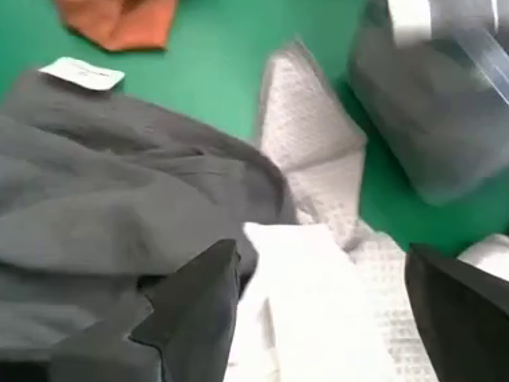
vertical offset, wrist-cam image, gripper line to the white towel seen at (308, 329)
down 10.8cm
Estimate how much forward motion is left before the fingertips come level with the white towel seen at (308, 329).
10.5cm
